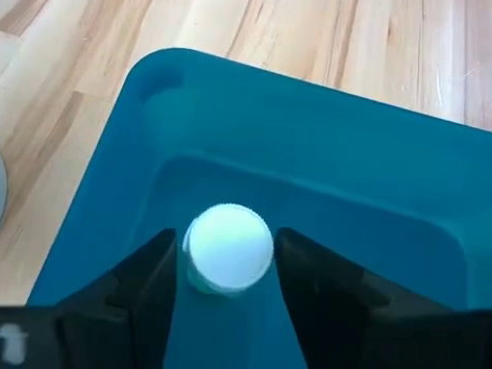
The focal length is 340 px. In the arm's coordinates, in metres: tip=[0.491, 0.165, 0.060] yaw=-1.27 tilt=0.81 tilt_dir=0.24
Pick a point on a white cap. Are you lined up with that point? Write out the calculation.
White cap: at (226, 247)
Going straight down, the gripper lands at: (230, 243)
Gap right in the picture ≈ -0.002 m
Gap up in the picture ≈ -0.003 m
Picture right, in the arm's axes = (cos(yaw), sin(yaw)) = (cos(-1.27), sin(-1.27)) = (0.296, -0.955)
Picture up, in the arm's axes = (-sin(yaw), cos(yaw)) = (0.955, 0.296)
Move = gap right × picture right + gap up × picture up = -0.002 × (0.296, -0.955) + (-0.003) × (0.955, 0.296) = (-0.003, 0.001) m
Goal = tip + move = (0.491, 0.165) + (-0.003, 0.001) = (0.488, 0.166) m
Distance to move = √((-0.003)² + 0.001²) = 0.003 m
Lined up (within 0.02 m)? 0.003 < 0.02, so yes
